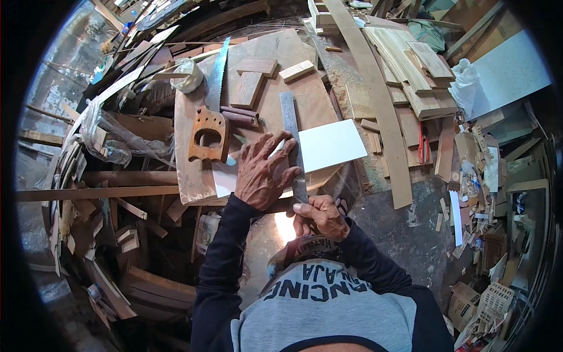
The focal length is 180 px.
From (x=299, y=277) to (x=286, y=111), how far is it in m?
0.328

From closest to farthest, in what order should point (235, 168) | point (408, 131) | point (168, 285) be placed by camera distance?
point (235, 168)
point (408, 131)
point (168, 285)

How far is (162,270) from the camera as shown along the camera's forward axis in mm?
1236

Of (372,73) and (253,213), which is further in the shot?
(372,73)

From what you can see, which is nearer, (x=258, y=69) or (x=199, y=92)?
(x=258, y=69)

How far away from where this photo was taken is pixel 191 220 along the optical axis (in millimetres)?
1482

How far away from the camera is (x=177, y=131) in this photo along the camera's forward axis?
39.2 centimetres

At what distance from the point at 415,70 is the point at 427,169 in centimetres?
27.8

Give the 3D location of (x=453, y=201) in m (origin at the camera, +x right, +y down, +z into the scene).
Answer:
(1.429, 0.172, 1.103)

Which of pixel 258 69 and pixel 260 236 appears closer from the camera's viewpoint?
pixel 258 69

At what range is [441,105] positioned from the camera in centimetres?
31.9

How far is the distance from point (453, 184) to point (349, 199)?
3.335 ft

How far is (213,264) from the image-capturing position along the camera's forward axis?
0.291 m

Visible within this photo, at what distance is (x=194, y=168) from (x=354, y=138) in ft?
1.162

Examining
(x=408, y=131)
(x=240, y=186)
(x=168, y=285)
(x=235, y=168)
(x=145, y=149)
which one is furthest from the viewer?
(x=168, y=285)

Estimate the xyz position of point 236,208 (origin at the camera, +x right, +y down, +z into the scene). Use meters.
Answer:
(-0.091, 0.044, 0.287)

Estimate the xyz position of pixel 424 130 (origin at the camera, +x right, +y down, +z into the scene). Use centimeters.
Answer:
(35.7, -14.0, 37.1)

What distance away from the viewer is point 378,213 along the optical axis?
48.69 inches

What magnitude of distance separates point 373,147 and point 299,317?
0.402m

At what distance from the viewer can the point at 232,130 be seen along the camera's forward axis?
0.375 meters

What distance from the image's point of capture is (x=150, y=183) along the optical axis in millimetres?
831

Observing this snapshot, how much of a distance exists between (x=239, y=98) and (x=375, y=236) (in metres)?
1.298

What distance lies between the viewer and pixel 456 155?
407mm
